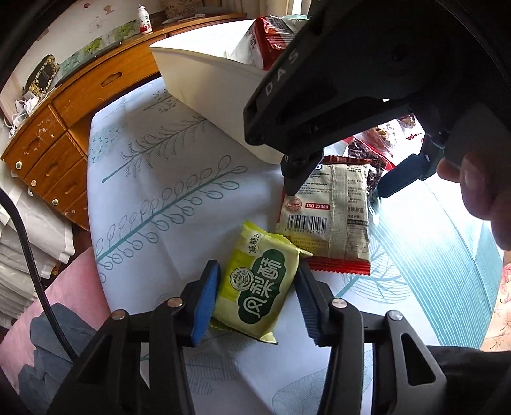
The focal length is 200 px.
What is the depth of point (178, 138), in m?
0.18
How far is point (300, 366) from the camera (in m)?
0.10
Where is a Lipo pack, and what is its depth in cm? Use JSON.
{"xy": [332, 217], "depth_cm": 12.4}
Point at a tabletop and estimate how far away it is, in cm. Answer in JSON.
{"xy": [179, 179], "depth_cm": 16.0}
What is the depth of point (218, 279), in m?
0.12
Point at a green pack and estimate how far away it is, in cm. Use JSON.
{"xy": [260, 292], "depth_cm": 10.3}
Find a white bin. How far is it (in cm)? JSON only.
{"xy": [208, 83], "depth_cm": 13.0}
